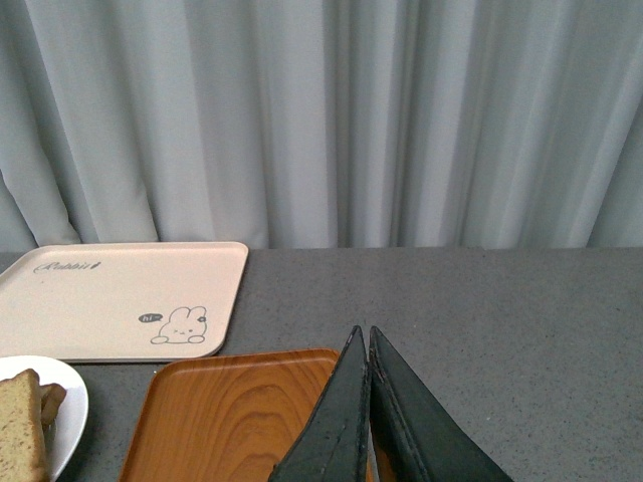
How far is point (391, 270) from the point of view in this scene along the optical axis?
0.644m

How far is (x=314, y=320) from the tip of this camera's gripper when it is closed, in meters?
0.447

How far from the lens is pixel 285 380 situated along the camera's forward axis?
1.471 ft

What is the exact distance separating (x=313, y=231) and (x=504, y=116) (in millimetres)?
358

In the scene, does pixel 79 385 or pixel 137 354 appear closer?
pixel 79 385

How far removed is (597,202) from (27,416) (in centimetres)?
81.9

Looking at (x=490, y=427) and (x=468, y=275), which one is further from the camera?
(x=468, y=275)

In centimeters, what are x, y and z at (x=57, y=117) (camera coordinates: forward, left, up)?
(58.8, 39.2, 19.0)

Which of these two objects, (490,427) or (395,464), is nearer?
(395,464)

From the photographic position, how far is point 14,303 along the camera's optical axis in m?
0.577

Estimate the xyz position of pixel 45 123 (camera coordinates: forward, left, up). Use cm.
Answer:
(59.7, 41.6, 18.5)

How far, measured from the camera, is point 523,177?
64.8cm

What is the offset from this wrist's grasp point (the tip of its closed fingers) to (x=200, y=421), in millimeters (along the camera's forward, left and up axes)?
(305, 132, -157)

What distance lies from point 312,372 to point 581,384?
11.74 inches

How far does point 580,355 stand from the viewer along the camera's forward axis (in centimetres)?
47.4

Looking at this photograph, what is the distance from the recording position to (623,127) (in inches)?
23.50

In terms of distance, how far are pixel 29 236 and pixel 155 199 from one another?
232 mm

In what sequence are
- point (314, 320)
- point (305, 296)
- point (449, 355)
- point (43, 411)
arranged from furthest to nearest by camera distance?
point (305, 296) > point (314, 320) > point (449, 355) > point (43, 411)

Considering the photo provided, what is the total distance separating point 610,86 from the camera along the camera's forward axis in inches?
23.03

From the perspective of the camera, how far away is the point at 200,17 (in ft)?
1.692

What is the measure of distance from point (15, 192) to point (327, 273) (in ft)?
1.651

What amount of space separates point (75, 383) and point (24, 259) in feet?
1.200

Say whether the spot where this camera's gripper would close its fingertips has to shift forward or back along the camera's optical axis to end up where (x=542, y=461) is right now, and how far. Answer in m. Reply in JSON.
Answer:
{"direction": "forward", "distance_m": 0.263}

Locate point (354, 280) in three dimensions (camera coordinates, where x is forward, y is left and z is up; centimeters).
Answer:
(62.3, -5.0, -5.4)

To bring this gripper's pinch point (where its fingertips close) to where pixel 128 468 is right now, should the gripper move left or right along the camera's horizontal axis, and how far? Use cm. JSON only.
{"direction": "left", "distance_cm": 18.5}

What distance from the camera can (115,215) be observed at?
26.03 inches

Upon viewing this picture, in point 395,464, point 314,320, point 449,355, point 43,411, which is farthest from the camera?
point 314,320
